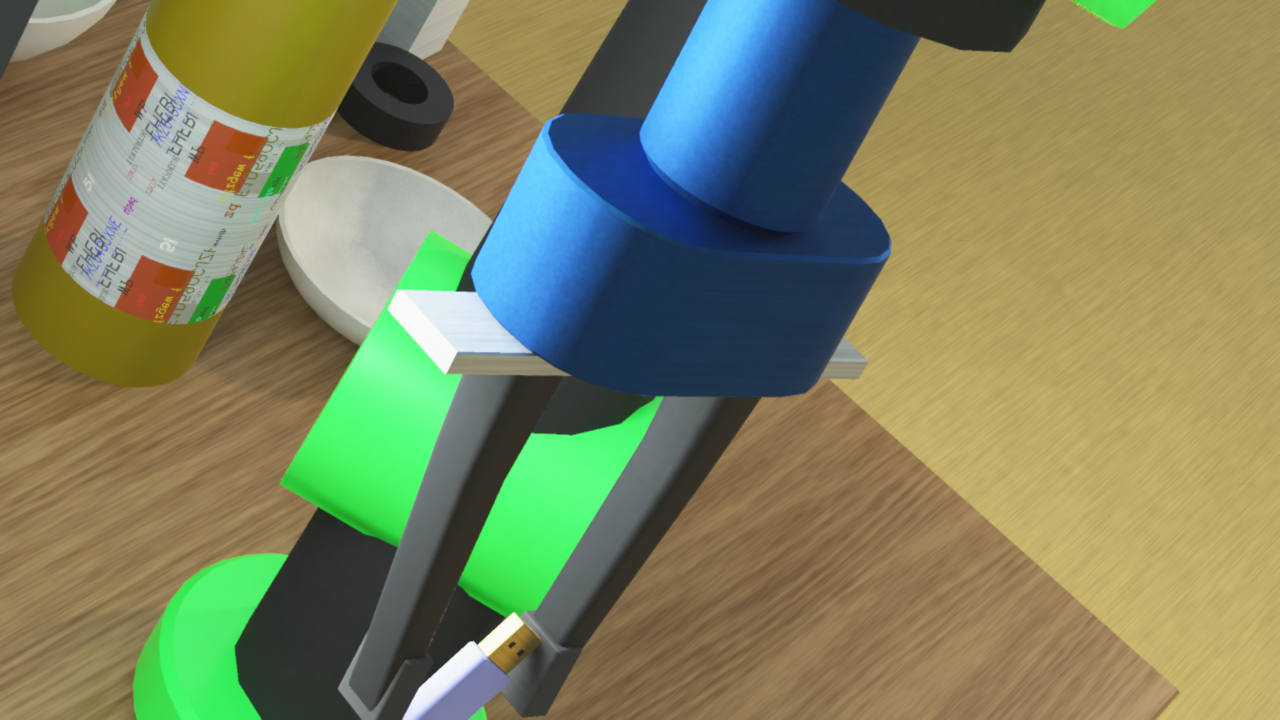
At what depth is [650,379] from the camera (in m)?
0.68

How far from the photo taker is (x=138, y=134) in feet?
4.26

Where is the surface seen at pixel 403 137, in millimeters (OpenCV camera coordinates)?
(-119, -112, 1595)

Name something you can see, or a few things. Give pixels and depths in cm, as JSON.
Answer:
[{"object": "USB stick", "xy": [474, 674], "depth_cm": 75.6}]

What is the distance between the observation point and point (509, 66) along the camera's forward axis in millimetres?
2916

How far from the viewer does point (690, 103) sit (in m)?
0.68

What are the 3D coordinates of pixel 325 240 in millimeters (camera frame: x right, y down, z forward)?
(-150, -57, 1507)

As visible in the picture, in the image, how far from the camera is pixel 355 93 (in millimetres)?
1588

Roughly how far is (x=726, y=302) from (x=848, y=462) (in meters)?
0.92

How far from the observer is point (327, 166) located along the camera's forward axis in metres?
1.50

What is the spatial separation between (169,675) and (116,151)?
0.756ft

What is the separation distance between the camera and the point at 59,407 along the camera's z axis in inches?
52.87

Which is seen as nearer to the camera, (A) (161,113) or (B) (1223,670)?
(A) (161,113)

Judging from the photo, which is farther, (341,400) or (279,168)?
(279,168)

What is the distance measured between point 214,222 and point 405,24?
34.4 centimetres

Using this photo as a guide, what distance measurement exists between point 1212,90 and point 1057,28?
0.695ft

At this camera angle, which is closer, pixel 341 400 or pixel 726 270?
pixel 726 270

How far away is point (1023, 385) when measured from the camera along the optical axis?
295.2cm
